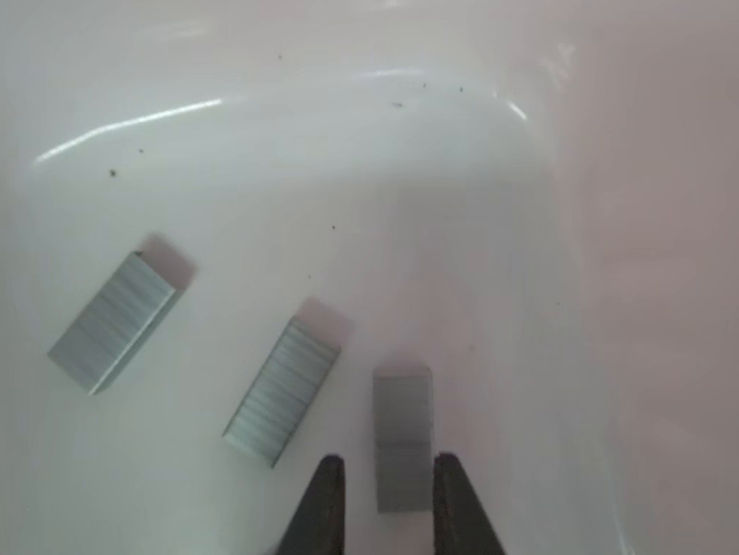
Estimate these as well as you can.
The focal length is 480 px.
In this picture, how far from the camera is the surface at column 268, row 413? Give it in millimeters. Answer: It's 111 millimeters away.
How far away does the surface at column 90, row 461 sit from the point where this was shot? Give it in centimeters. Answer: 11 centimeters from the camera.
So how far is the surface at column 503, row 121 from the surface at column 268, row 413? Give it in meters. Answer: The distance is about 0.08 meters.
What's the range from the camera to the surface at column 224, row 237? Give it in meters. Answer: The depth is 0.11 meters.
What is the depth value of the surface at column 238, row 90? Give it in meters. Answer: About 0.11 meters.
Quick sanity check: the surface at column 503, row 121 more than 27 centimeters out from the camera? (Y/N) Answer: N
